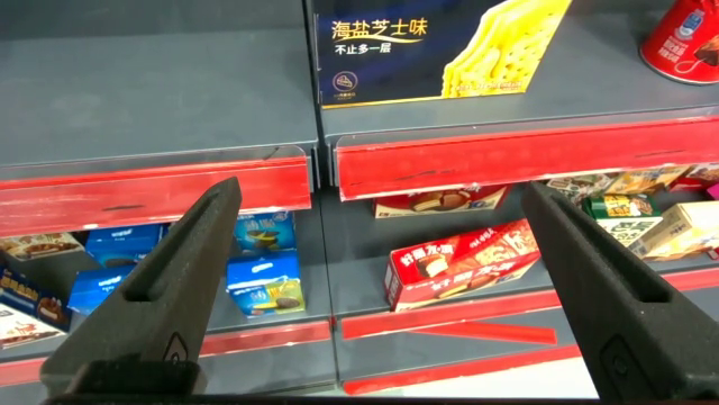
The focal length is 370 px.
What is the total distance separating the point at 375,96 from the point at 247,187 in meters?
0.10

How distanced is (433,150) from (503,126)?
0.170 feet

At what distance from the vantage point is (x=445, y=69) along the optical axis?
23.3 centimetres

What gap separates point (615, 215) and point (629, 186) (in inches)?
6.05

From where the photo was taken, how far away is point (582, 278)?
0.09m

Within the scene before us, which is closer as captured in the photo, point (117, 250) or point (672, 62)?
point (672, 62)

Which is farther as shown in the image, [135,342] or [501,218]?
[501,218]

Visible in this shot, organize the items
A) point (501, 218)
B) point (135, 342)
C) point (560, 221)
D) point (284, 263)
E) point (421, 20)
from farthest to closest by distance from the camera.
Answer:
point (501, 218)
point (284, 263)
point (421, 20)
point (560, 221)
point (135, 342)

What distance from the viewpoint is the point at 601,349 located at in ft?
0.28

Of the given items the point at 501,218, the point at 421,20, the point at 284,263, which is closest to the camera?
the point at 421,20

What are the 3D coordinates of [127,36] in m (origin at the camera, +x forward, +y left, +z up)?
(0.276, 0.175, 0.126)

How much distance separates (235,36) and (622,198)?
531 mm

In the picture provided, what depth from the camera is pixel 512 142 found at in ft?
0.80

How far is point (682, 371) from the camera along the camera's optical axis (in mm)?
65

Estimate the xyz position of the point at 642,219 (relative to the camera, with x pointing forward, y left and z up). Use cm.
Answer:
(49.8, -38.4, -2.1)

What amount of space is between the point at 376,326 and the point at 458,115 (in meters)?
0.40

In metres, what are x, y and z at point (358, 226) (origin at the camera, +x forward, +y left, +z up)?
(0.619, 0.000, -0.038)

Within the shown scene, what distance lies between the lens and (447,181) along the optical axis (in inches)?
9.82

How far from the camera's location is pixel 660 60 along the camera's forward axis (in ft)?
0.90

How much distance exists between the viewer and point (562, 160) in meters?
0.26

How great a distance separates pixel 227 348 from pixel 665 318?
549mm

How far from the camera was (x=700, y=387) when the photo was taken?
65 mm
